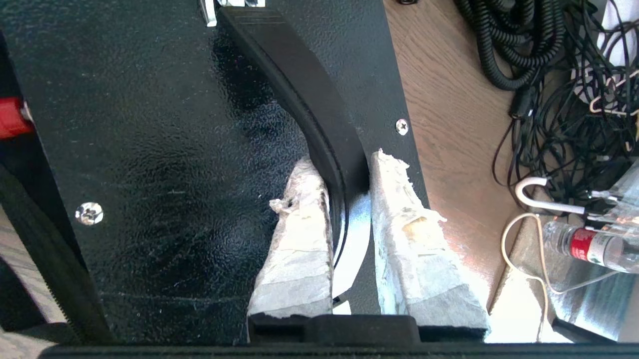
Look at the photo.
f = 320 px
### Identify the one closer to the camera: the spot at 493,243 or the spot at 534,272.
the spot at 493,243

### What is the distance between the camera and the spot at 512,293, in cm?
roughly 72 centimeters

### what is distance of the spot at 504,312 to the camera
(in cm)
roughly 71 centimeters

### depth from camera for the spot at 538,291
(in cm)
roughly 76 centimeters

